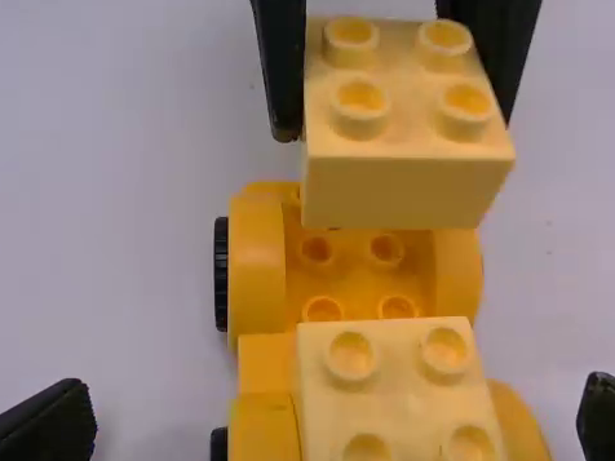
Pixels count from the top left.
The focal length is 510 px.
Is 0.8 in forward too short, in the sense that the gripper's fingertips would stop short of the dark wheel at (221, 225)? yep
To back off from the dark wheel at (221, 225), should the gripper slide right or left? right
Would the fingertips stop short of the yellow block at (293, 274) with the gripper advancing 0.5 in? yep
